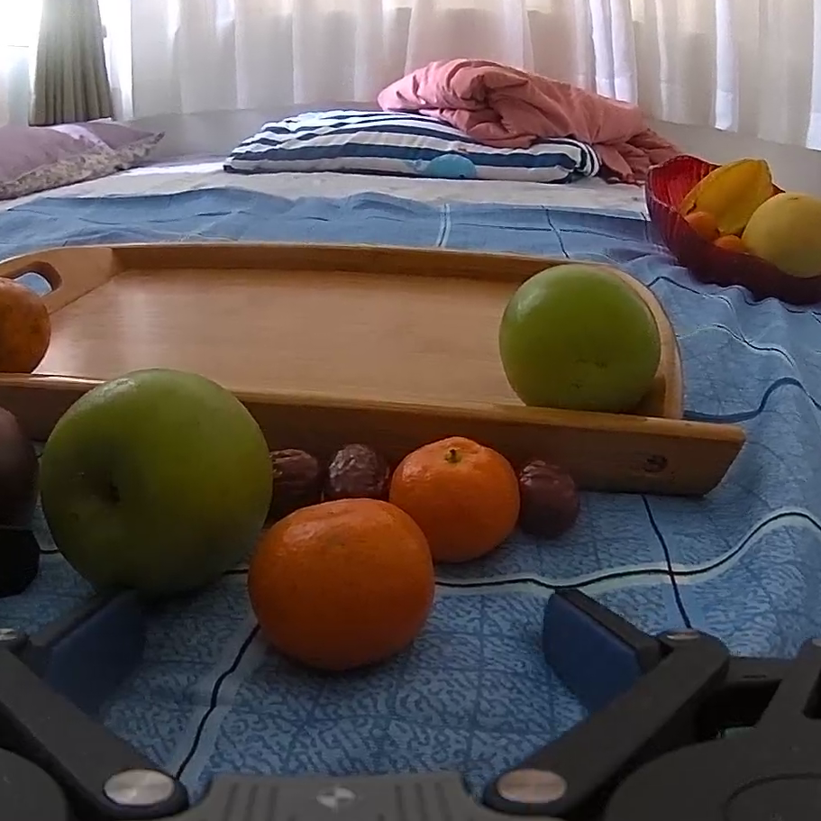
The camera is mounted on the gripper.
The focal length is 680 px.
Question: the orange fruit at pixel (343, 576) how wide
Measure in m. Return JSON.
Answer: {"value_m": 0.039}

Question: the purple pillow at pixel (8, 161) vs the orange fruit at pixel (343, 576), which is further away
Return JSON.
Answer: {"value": "purple pillow"}

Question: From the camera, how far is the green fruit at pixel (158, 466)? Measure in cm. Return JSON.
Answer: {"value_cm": 14.4}

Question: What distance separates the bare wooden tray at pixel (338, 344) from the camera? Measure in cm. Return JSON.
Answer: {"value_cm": 31.5}

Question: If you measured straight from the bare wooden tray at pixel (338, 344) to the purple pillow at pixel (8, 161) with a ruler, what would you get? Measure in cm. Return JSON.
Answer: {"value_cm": 129.9}

